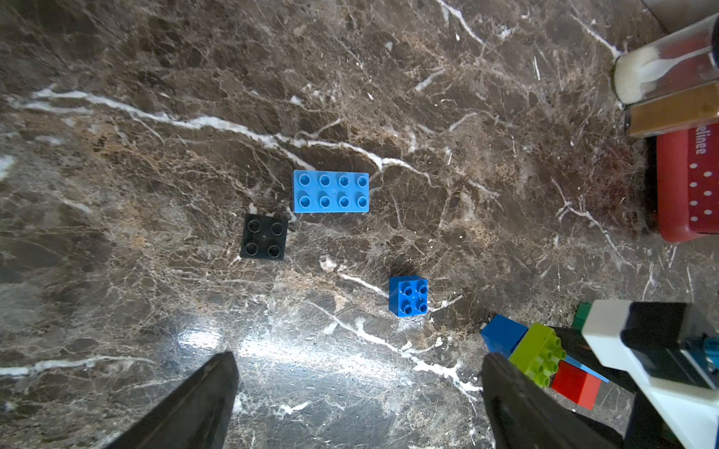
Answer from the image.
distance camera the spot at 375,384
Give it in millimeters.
251 millimetres

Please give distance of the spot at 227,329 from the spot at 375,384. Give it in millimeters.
149 millimetres

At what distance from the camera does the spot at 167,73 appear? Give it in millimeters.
184 millimetres

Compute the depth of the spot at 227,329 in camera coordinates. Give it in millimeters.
204 millimetres

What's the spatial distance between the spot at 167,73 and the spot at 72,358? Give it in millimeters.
199 millimetres

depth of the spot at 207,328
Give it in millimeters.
199 millimetres

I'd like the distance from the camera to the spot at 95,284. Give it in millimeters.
175 millimetres

